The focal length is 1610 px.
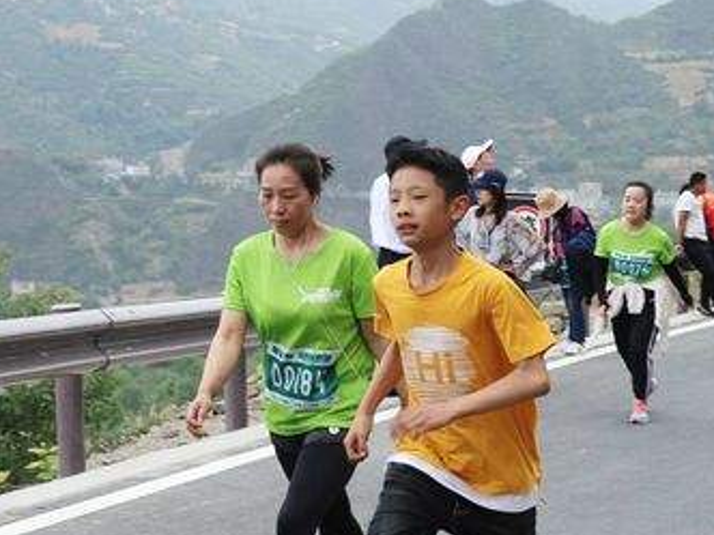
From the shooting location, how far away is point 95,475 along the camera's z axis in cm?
874

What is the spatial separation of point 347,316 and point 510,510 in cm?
97

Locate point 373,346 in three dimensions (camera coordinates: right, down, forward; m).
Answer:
(0.05, 0.26, 5.22)

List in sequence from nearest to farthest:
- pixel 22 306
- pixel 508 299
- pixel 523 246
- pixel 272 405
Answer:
pixel 508 299 < pixel 272 405 < pixel 523 246 < pixel 22 306

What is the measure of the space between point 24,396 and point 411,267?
72.0ft

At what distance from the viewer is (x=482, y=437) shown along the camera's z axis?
4535 mm

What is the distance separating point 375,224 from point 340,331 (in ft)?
19.3

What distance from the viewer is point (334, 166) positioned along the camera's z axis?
543 centimetres

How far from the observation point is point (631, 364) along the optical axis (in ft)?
37.9

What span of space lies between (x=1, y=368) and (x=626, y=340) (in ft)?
16.0

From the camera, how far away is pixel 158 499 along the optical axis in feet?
26.7

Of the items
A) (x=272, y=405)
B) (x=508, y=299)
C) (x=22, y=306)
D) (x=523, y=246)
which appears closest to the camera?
(x=508, y=299)

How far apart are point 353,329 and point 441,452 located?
79 centimetres

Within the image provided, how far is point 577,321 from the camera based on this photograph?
16.5 meters

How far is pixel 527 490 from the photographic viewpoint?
4573 millimetres

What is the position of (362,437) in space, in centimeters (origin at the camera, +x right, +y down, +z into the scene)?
(2, 51, 486)

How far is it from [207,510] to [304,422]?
2.84 m

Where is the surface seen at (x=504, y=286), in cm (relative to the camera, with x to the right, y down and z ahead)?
(41, 5, 450)

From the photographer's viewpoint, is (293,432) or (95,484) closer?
(293,432)

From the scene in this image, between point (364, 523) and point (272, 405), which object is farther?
point (364, 523)

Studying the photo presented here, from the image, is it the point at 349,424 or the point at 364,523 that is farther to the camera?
the point at 364,523

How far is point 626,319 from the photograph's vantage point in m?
11.6

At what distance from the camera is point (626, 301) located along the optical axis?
11.6m
